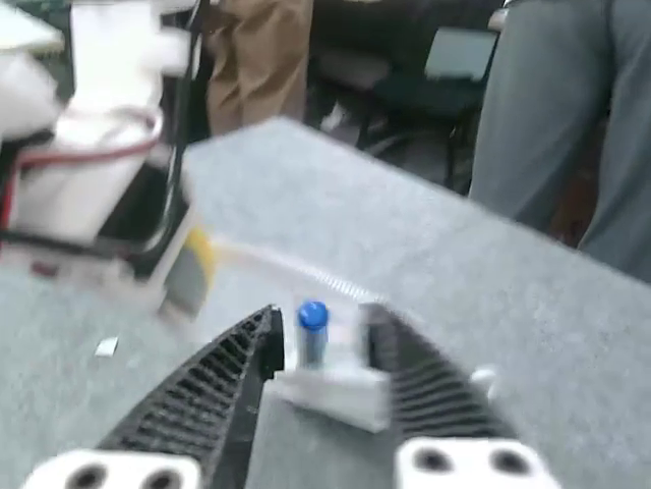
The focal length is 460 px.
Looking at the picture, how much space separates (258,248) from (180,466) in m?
0.396

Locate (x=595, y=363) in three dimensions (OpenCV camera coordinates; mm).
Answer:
(217, 98, 367)

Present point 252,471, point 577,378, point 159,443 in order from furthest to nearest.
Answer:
point 577,378
point 252,471
point 159,443

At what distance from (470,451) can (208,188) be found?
19.86 inches

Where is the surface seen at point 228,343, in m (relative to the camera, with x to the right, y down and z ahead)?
(-0.022, 0.025, 0.112)

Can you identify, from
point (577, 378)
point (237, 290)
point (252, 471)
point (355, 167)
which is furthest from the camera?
point (355, 167)

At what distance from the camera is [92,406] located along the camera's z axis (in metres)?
0.331

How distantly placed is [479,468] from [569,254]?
0.455 meters

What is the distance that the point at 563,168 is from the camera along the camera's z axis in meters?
0.647

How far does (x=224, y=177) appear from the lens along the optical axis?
22.26 inches

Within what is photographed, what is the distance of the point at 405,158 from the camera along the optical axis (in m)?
1.825

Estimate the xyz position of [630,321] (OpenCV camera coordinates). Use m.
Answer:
(0.268, 0.071, 0.401)

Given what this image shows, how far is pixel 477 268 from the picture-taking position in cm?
44.8

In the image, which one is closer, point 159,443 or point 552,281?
point 159,443

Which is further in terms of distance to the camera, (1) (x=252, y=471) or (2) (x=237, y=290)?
(2) (x=237, y=290)

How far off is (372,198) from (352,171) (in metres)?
0.062

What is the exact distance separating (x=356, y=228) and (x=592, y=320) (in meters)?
0.231

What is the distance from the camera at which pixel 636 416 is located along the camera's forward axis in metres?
0.332

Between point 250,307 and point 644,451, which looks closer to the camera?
point 644,451

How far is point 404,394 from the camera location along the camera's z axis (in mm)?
92

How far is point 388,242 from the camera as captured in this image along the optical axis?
1.553ft

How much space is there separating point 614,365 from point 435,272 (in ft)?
0.521

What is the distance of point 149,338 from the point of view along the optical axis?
378 millimetres
